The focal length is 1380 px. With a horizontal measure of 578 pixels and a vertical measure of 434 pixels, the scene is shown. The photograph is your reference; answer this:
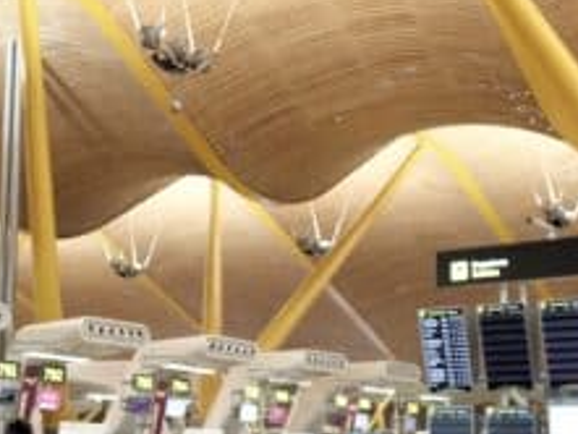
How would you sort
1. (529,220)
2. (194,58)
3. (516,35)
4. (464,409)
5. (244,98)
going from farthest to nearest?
(529,220)
(244,98)
(194,58)
(516,35)
(464,409)

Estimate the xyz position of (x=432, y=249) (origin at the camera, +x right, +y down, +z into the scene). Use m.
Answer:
(5.19, 1.19, 50.75)

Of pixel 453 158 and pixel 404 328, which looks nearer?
pixel 453 158

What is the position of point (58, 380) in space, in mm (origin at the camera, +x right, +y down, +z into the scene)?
(-4195, 2981, 25012)

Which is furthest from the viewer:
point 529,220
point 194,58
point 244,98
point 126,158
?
point 529,220

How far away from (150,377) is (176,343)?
947mm

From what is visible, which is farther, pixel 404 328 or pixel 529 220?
pixel 404 328

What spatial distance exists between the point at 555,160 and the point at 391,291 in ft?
50.0

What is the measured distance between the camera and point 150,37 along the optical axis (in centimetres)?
2374

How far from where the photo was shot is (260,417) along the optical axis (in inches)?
1175

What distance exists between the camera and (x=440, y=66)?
27812 mm

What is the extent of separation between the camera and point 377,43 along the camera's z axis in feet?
89.9

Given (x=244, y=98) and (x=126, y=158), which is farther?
(x=126, y=158)

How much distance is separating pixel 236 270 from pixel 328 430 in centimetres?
2311

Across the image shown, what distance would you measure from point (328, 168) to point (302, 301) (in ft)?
28.2

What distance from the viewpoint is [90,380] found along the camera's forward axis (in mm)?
30931

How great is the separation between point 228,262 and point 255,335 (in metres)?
8.39

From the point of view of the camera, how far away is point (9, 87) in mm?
27372

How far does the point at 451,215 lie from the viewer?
156 ft

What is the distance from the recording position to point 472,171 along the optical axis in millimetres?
42498

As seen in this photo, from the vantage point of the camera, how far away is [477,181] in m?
42.8

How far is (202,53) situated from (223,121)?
21.3 ft

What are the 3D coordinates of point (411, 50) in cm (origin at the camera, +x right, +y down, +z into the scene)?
(240, -326, 2742)
